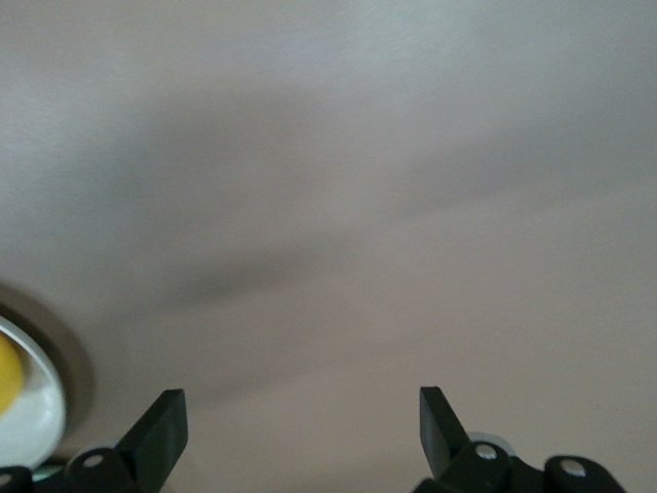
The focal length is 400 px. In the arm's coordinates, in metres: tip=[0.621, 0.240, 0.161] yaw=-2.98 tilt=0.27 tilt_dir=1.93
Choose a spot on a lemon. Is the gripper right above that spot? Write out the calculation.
Lemon: at (5, 374)
Going straight down, the gripper lands at: (304, 250)
Error right in the picture ≈ -0.233 m
Error up in the picture ≈ -0.086 m
Picture right, in the arm's axes = (cos(yaw), sin(yaw)) = (cos(-2.98), sin(-2.98)) = (-0.987, -0.161)
Picture up, in the arm's axes = (-sin(yaw), cos(yaw)) = (0.161, -0.987)
Move = error right × picture right + error up × picture up = -0.233 × (-0.987, -0.161) + (-0.086) × (0.161, -0.987) = (0.216, 0.122) m
New position = tip + move = (0.621, 0.240) + (0.216, 0.122) = (0.837, 0.362) m
Distance to move = √(0.216² + 0.122²) = 0.248 m
Lined up (within 0.02 m)? 0.248 ≥ 0.02, so no
